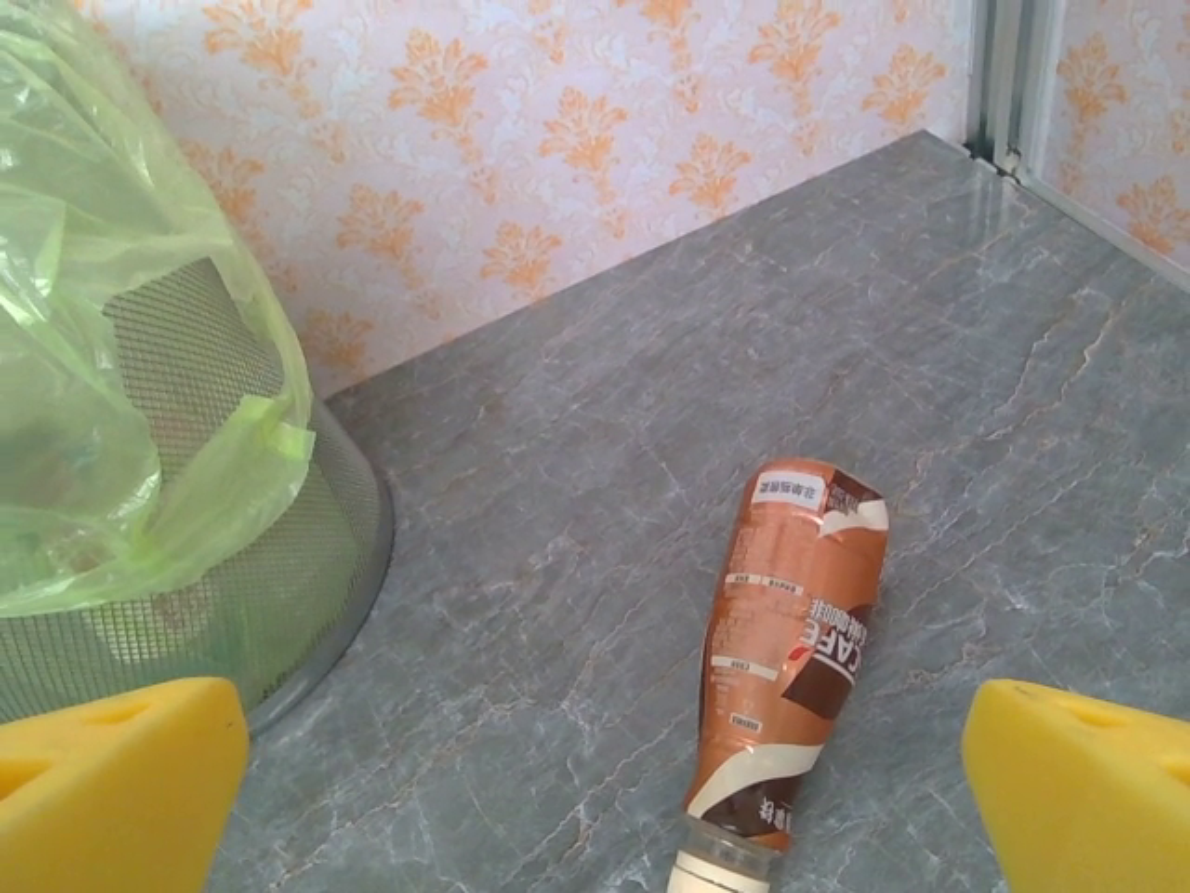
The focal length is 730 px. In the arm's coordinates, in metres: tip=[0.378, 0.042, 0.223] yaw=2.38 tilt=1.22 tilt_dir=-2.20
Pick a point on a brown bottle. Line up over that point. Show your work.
Brown bottle: pixel (794, 642)
Going straight down, the gripper lands: below the picture
Error right in the picture ~ 0.016 m
Error up in the picture ~ 0.082 m
Picture right, in the arm's axes = (cos(yaw), sin(yaw)) = (cos(2.38), sin(2.38)) = (-0.724, 0.690)
Picture up, in the arm's axes = (-sin(yaw), cos(yaw)) = (-0.690, -0.724)
Move = error right * picture right + error up * picture up = 0.016 * (-0.724, 0.690) + 0.082 * (-0.690, -0.724) = (-0.068, -0.048) m
Goal = tip + move = (0.378, 0.042) + (-0.068, -0.048) = (0.310, -0.006) m
Length of the move = sqrt((-0.068)**2 + (-0.048)**2) = 0.083 m
Already lined up (within 0.02 m)? 0.083 >= 0.02, so no
